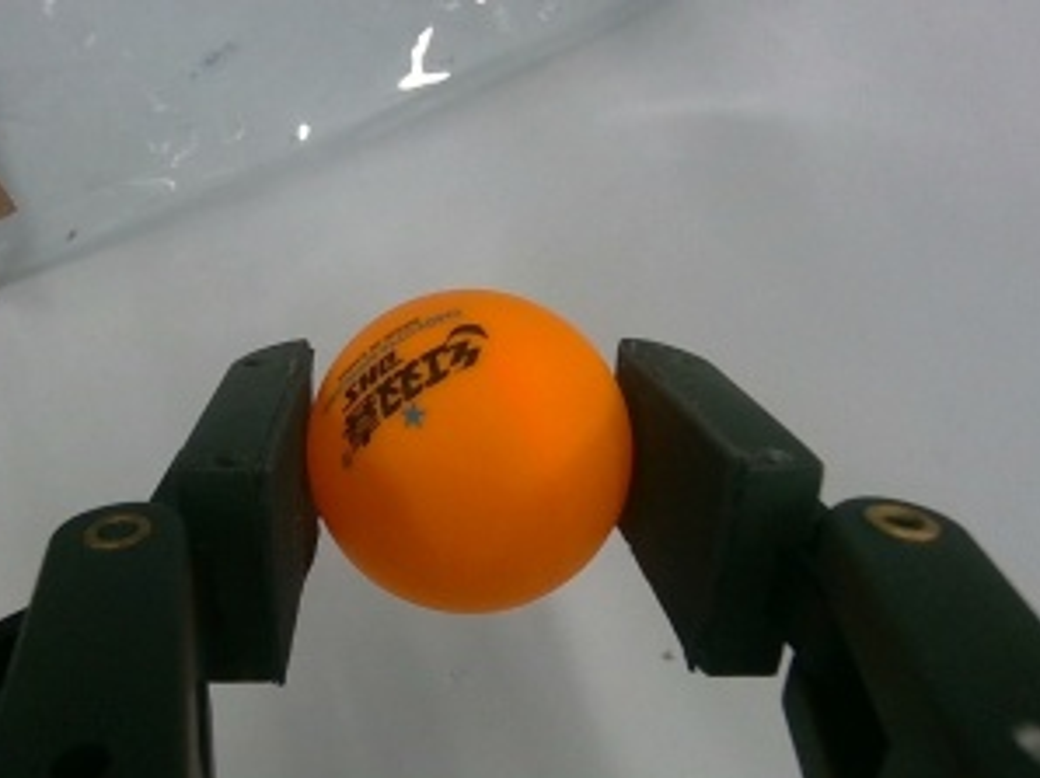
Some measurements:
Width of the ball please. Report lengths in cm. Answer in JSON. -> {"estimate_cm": 3.9}
